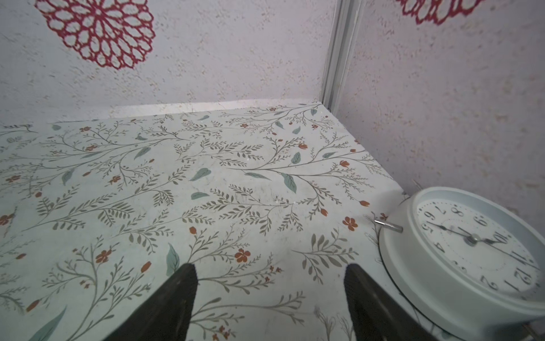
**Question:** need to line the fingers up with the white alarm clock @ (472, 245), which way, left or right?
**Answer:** To line up with the white alarm clock @ (472, 245), the gripper must shift right.

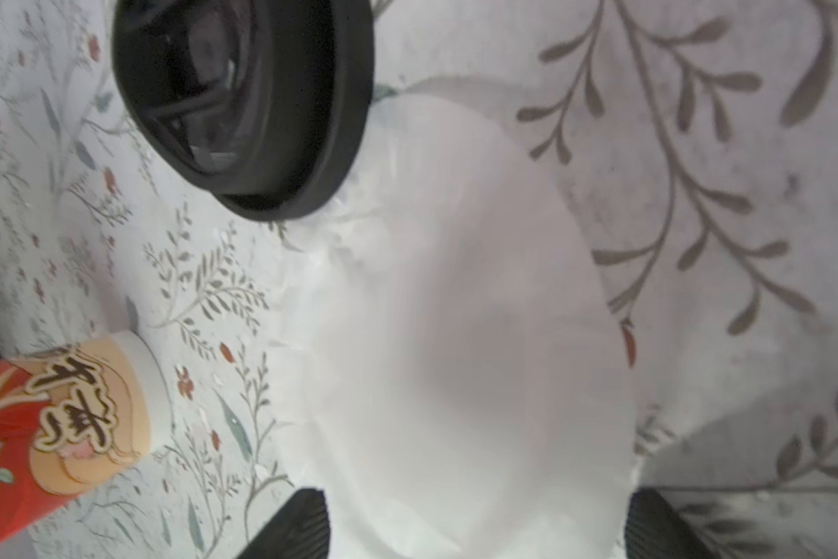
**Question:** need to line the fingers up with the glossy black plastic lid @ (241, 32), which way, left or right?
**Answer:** To line up with the glossy black plastic lid @ (241, 32), the gripper must shift left.

